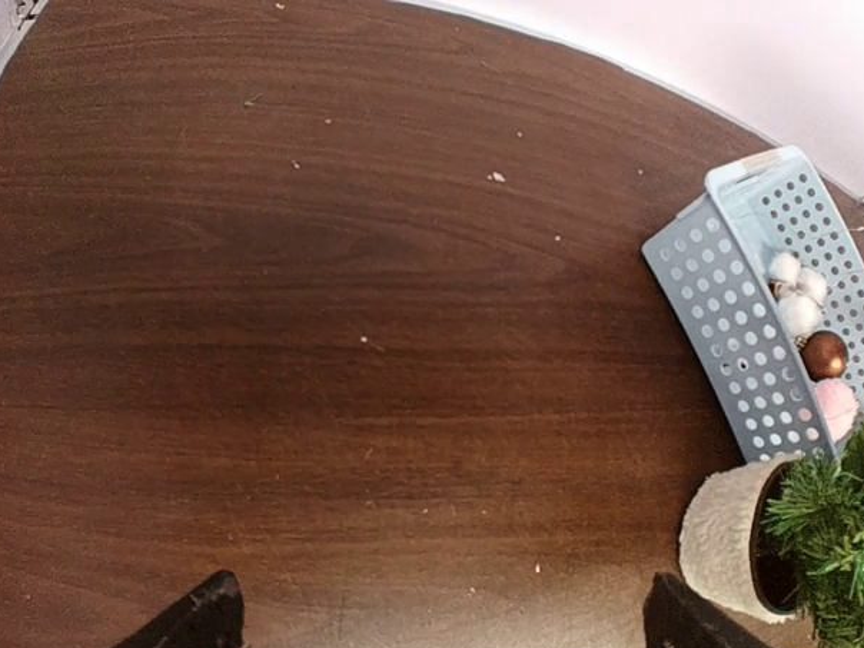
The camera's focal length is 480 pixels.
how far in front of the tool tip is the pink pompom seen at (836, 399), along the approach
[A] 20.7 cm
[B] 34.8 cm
[A] 20.7 cm
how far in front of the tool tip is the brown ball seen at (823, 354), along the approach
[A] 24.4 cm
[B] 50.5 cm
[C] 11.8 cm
[A] 24.4 cm
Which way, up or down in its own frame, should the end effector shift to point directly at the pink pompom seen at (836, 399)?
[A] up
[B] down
[B] down
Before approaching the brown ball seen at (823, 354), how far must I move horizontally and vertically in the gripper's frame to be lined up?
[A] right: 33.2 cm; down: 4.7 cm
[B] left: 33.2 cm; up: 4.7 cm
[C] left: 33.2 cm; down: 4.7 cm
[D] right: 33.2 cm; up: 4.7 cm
[A] right: 33.2 cm; down: 4.7 cm
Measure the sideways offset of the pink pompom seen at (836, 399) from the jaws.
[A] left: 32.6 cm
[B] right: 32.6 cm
[B] right: 32.6 cm
